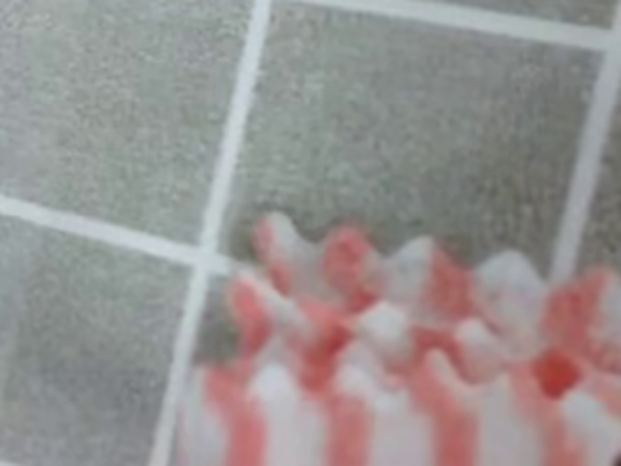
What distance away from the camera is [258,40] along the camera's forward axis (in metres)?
0.190

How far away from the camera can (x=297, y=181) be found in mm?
187

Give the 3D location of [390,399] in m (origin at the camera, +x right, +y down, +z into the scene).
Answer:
(0.010, 0.021, 0.180)

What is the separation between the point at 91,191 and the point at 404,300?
4.9 cm

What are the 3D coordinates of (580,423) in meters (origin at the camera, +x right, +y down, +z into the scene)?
(0.031, 0.022, 0.169)

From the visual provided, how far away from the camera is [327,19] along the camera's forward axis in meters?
0.186

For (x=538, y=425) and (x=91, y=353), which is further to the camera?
(x=91, y=353)

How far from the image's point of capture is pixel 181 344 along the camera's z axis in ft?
0.635

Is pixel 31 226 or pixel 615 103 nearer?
pixel 615 103

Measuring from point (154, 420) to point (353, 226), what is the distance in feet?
0.131

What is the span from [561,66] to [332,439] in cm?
5.4

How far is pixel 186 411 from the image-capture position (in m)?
0.193

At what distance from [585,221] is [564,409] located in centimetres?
2.2

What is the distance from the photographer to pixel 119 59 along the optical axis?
0.653 feet

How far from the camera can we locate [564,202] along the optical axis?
173 millimetres

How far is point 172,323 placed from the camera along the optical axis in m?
0.194

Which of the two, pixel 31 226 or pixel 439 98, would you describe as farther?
pixel 31 226

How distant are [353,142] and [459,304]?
2.5 centimetres

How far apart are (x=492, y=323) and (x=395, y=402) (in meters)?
0.016

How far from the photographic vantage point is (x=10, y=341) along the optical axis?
0.204 m

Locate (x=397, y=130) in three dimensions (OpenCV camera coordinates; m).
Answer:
(0.011, -0.013, 0.182)
